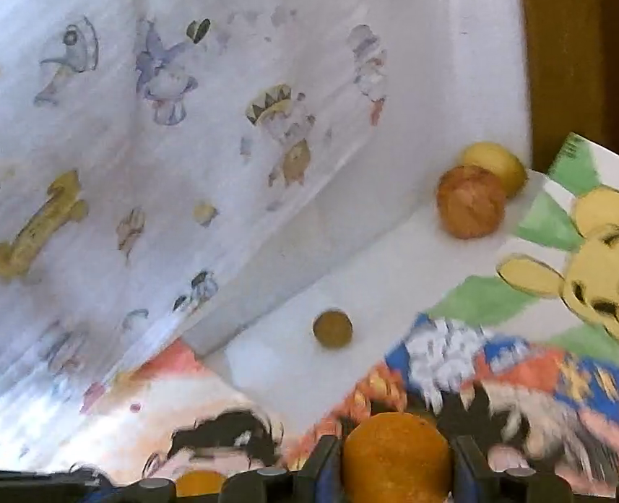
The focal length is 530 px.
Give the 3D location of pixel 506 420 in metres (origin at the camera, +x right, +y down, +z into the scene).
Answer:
(0.114, 0.098, 0.290)

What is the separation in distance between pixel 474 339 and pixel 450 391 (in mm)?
43

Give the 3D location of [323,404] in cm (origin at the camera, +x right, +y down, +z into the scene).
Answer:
(0.8, 9.8, 33.9)

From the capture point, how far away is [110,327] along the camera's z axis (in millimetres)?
325

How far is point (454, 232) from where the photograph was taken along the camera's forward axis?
0.46 m

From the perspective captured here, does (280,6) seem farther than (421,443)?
Yes

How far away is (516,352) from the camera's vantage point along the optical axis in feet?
1.04

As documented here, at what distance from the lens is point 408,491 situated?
117 millimetres

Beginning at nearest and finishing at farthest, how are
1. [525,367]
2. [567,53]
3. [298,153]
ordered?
[525,367] < [298,153] < [567,53]

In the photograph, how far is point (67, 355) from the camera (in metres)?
0.30

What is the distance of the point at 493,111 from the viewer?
1.692 ft

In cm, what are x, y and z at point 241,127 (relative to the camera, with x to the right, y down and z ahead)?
(-4.6, -8.1, 34.9)

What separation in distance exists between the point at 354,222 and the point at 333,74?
0.14m

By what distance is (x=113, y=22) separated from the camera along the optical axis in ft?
0.88

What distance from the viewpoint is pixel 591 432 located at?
0.26m

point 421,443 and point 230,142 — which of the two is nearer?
point 421,443

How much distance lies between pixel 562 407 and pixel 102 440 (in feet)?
1.00

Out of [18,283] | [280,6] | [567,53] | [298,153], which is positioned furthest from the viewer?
[567,53]

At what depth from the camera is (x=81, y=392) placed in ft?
1.06

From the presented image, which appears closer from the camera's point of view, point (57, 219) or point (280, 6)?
point (57, 219)

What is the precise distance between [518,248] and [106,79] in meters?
0.34

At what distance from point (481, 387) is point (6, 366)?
0.952 feet

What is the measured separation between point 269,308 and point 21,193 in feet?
0.76
